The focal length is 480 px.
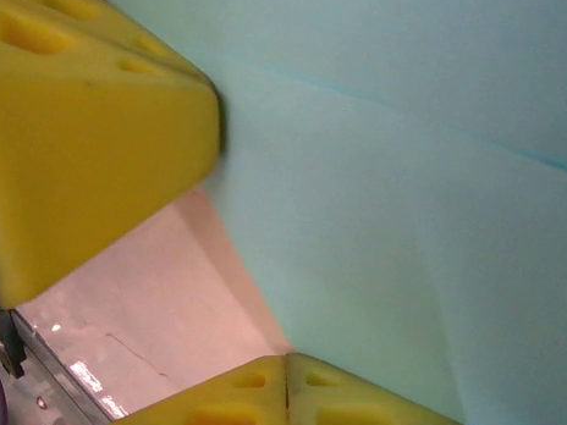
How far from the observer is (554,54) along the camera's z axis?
0.044 meters

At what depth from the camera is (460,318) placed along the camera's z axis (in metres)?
0.063

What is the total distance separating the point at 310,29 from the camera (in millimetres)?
62

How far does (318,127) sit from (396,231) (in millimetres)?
18

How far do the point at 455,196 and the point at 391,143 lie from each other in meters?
0.010

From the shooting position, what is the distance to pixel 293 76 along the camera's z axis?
0.067 m

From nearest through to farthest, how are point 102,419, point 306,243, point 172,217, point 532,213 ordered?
point 532,213 → point 306,243 → point 172,217 → point 102,419

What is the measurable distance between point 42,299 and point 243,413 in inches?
7.36

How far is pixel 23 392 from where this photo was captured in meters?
0.373

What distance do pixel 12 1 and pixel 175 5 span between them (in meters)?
0.024

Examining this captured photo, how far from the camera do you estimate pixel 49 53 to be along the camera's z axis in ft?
0.224

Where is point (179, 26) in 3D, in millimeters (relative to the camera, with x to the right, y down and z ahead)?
(-17, -31, 79)

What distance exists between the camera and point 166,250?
115mm

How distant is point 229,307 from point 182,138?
44 mm

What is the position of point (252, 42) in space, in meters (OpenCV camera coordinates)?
(-0.005, -0.025, 0.070)

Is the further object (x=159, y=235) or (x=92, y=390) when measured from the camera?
(x=92, y=390)

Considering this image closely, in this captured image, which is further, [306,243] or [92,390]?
[92,390]

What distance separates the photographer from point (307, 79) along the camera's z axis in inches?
2.57

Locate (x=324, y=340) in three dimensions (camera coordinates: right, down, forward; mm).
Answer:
(7, 23, 85)

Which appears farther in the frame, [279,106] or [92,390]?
[92,390]

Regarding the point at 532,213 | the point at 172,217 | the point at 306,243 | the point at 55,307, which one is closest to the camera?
the point at 532,213

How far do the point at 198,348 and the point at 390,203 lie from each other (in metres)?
0.079

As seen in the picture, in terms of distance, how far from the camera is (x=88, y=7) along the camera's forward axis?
3.31 inches
